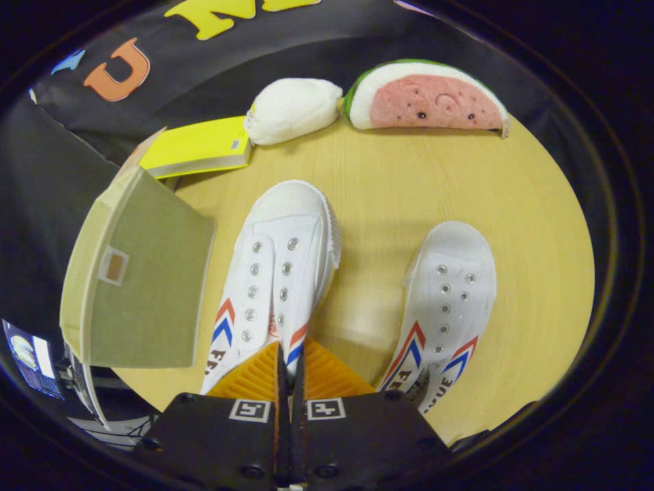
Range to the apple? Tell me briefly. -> No apple in view, so I can't say.
